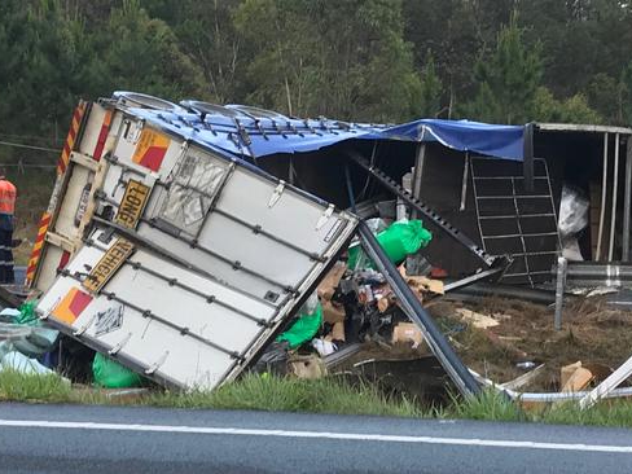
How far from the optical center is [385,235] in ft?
37.0

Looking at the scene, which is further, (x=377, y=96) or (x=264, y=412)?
(x=377, y=96)

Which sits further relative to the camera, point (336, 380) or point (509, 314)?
point (509, 314)

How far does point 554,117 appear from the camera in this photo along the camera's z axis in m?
30.5

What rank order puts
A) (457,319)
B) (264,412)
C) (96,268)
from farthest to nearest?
(457,319) > (96,268) > (264,412)

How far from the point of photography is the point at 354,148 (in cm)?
1425

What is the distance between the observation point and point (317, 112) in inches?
1448

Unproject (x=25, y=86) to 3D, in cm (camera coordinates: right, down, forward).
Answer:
(-771, -400, 2731)

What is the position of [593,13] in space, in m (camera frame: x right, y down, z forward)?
(15.12, -12.16, 55.79)

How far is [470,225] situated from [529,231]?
1.15 m

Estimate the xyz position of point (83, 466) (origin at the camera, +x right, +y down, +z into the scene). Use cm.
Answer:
(-117, 116, 520)

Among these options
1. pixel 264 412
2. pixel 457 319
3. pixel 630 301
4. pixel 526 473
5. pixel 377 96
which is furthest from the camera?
pixel 377 96

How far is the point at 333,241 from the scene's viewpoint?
8.37 metres

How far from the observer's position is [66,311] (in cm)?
856

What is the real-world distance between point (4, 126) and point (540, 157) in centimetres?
1750

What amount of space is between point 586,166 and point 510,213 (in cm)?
247

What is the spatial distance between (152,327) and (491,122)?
869 inches

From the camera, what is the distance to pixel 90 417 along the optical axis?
20.7 ft

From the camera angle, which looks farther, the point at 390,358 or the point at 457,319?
the point at 457,319

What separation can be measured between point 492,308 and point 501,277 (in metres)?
0.93

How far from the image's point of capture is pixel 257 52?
41082 millimetres

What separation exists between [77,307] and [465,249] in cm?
602

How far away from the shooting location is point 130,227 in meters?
9.32
